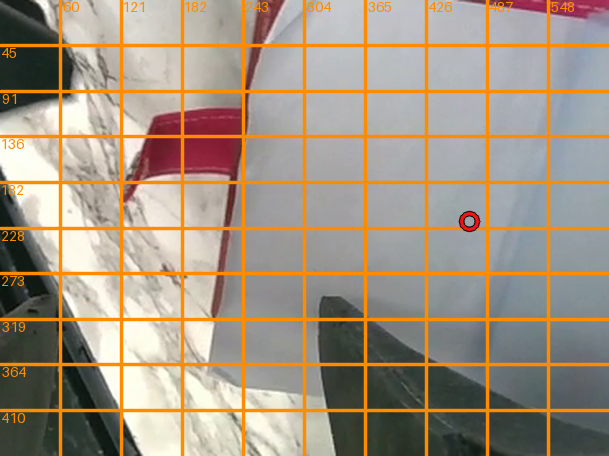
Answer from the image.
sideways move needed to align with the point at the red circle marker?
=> right 0.065 meters
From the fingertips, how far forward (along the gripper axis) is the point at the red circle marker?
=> 0.014 meters
